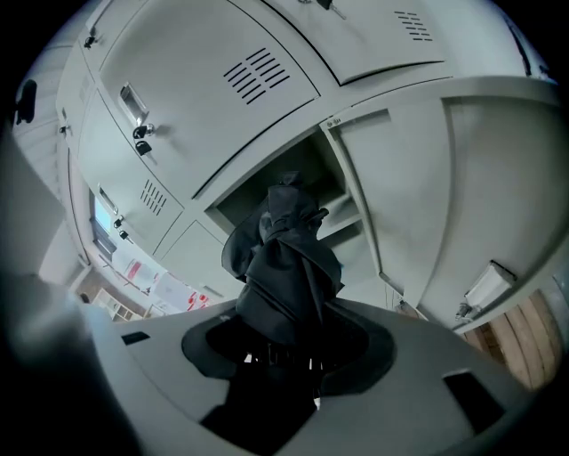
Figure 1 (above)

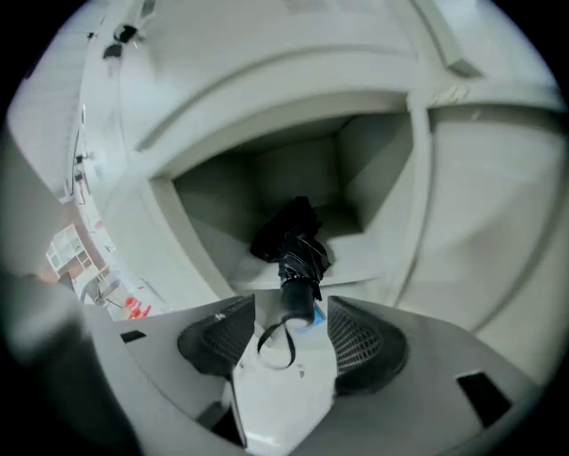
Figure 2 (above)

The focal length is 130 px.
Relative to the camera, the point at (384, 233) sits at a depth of 0.179 metres.
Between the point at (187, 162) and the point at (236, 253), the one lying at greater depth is the point at (236, 253).
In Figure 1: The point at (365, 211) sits 0.245 metres from the camera.
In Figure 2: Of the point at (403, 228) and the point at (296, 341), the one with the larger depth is the point at (296, 341).
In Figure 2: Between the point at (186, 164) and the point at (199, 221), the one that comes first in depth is the point at (186, 164).
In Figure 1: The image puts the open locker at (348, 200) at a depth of 0.362 metres.
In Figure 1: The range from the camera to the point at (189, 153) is 0.179 metres.
